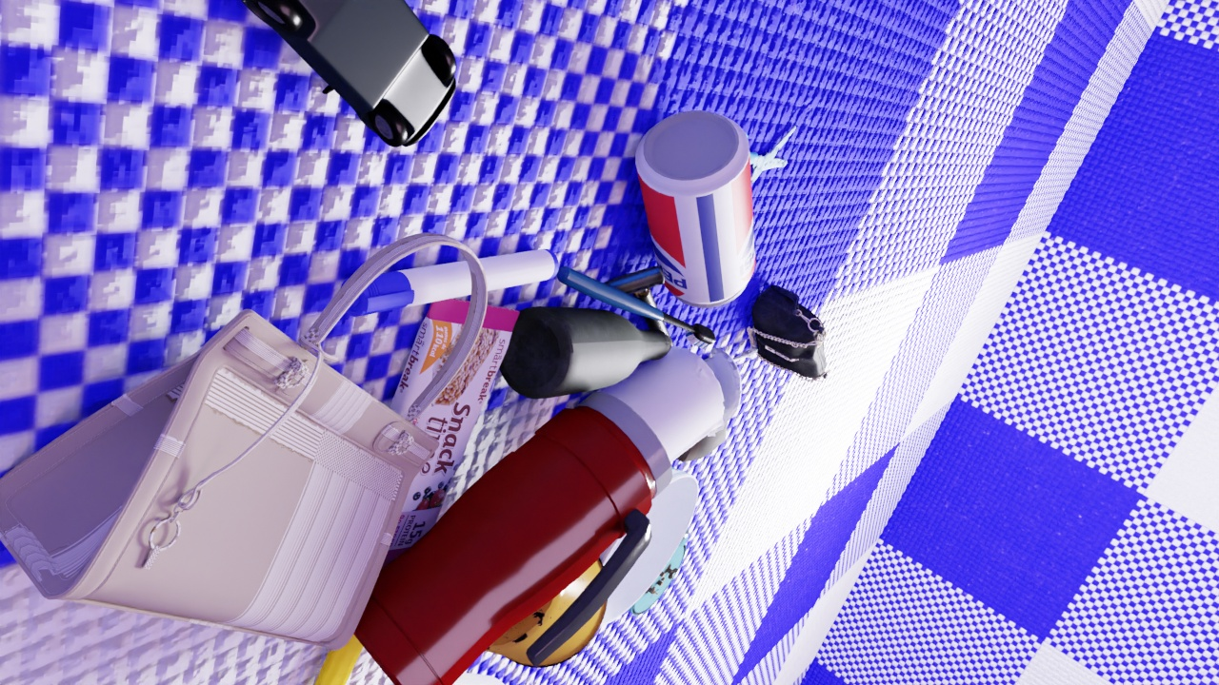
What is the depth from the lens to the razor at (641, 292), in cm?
65.4
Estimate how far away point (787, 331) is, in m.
0.83
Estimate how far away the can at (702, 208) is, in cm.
58.3
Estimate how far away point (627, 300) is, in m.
0.59
